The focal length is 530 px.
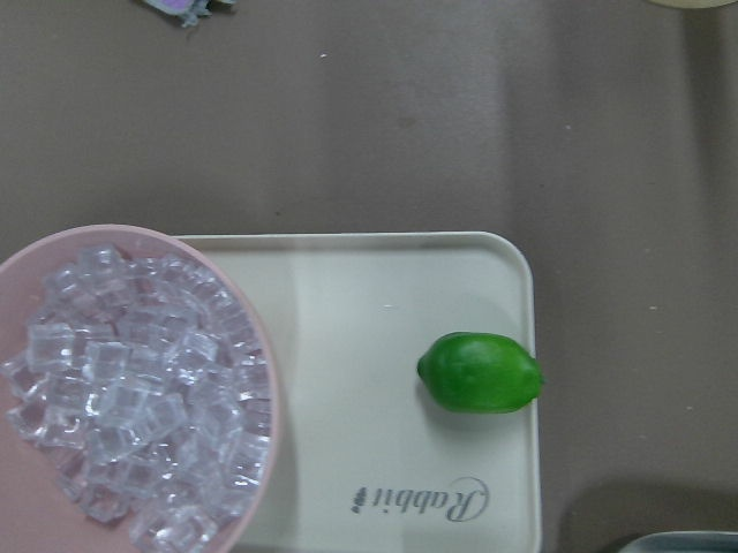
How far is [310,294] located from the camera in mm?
373

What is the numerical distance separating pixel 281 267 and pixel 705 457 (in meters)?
0.298

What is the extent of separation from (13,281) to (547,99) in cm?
35.7

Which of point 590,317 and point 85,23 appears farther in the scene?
point 85,23

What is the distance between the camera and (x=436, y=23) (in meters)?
0.387

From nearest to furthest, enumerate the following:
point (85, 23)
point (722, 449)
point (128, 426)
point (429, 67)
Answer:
point (128, 426), point (722, 449), point (429, 67), point (85, 23)

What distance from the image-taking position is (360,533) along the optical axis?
34.7 cm

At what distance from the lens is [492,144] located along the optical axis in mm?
370

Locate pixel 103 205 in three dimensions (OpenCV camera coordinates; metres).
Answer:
(-0.204, -0.053, 0.407)

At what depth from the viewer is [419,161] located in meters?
0.376

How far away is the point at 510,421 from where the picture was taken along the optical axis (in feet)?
1.127

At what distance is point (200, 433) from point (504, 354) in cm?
18.1

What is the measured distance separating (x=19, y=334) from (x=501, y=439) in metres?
0.311

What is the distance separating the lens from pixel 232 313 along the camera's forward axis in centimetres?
30.8

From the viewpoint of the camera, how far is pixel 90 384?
32.0 cm

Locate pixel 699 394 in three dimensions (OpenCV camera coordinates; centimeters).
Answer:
(20.6, 7.5, 33.2)

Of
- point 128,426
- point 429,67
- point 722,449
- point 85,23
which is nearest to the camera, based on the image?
point 128,426

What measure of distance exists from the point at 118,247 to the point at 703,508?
385 mm

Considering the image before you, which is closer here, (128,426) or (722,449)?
(128,426)

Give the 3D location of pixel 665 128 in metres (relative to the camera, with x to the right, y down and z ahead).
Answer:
(0.197, -0.098, 0.354)

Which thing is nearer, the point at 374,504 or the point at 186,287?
the point at 186,287

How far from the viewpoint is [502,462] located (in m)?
0.341

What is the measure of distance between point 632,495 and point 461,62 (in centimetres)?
30.9
